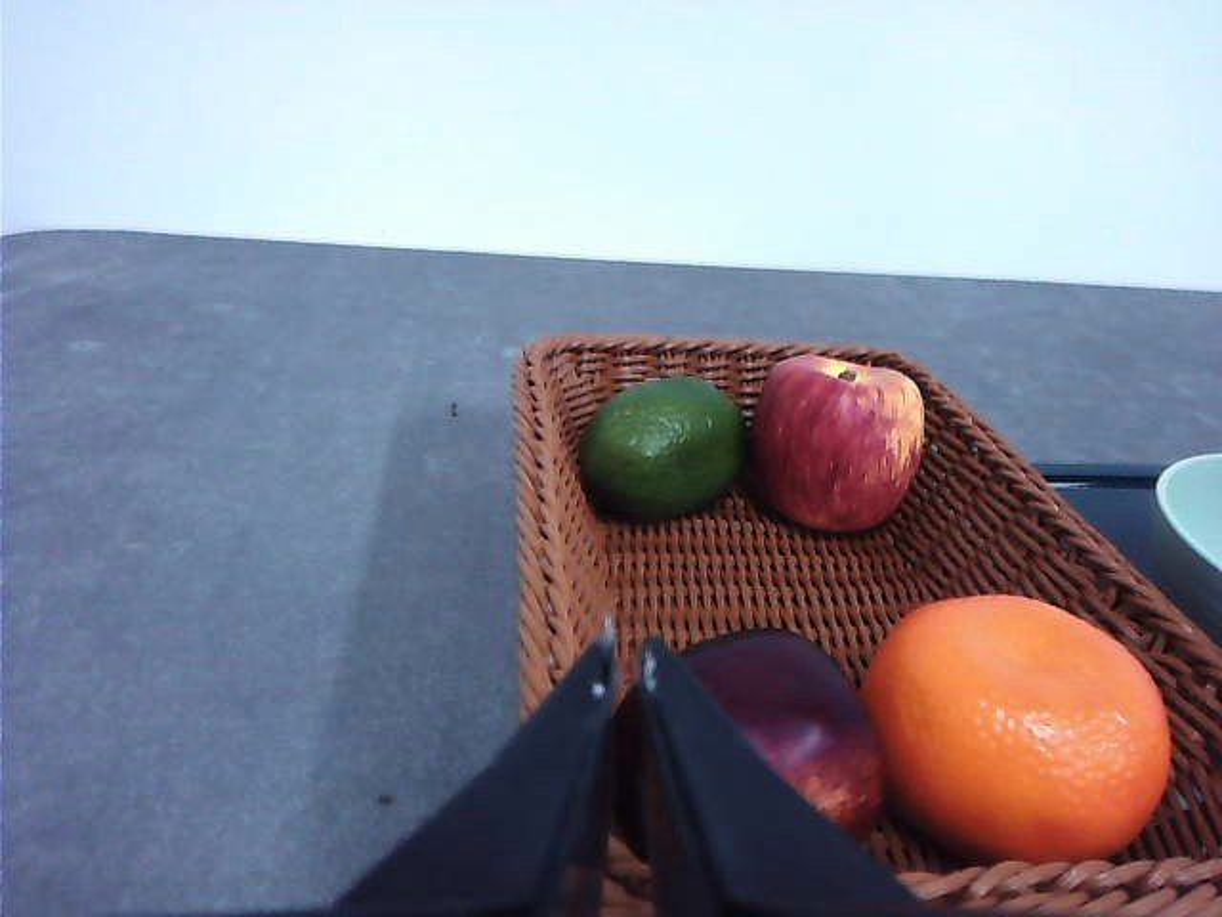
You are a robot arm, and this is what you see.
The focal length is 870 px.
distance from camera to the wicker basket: 33.8 centimetres
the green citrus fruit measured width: 7.0 centimetres
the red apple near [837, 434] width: 6.7 centimetres
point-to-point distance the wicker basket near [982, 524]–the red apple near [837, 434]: 6.6 centimetres
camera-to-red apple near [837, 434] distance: 34.1 centimetres
